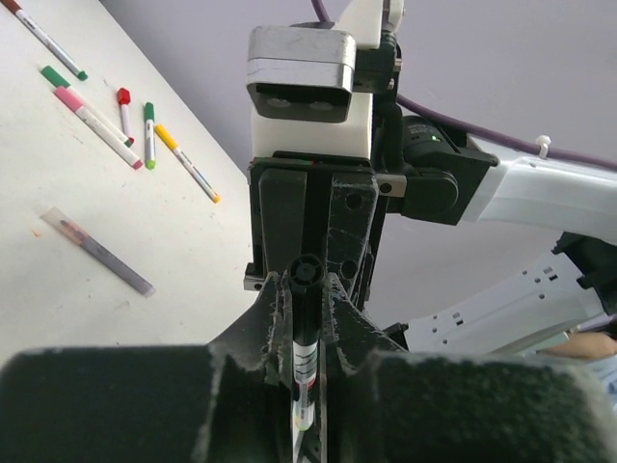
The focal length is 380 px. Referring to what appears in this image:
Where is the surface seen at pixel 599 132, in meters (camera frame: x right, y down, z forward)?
(0.460, -0.163, 0.592)

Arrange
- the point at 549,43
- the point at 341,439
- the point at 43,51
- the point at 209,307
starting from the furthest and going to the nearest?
the point at 549,43 > the point at 43,51 > the point at 209,307 > the point at 341,439

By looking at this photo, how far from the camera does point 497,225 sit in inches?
26.94

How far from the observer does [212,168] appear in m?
0.628

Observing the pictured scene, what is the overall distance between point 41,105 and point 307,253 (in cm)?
39.4

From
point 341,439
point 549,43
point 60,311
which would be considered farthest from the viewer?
point 549,43

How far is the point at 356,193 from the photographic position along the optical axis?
170mm

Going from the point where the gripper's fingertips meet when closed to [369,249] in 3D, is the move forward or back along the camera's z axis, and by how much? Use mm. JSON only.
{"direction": "forward", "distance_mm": 60}

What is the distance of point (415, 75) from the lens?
0.621 m

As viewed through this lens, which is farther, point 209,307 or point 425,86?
point 425,86

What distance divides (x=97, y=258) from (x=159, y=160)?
0.695 feet

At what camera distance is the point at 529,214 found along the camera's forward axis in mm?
295

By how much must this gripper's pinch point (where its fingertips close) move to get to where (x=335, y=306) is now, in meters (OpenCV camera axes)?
(0.007, 0.001, -0.045)

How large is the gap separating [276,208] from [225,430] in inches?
5.35

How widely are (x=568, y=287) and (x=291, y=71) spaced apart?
36.4 cm

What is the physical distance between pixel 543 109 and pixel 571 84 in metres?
0.049

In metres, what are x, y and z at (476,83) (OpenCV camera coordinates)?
(0.272, -0.246, 0.608)

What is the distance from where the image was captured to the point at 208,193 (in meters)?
0.568

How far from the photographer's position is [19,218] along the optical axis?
31.7cm

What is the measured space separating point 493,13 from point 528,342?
0.486 metres

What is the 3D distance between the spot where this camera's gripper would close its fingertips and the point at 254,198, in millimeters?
60

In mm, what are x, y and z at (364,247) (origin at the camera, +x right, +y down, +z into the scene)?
(27, 6, 181)

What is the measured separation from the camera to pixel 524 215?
11.62 inches

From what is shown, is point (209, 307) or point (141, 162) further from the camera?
point (141, 162)

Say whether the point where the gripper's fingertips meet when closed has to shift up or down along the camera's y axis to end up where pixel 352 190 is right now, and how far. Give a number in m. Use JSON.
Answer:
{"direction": "up", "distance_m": 0.038}

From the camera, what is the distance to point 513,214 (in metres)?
0.293

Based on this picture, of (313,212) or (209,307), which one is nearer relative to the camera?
(313,212)
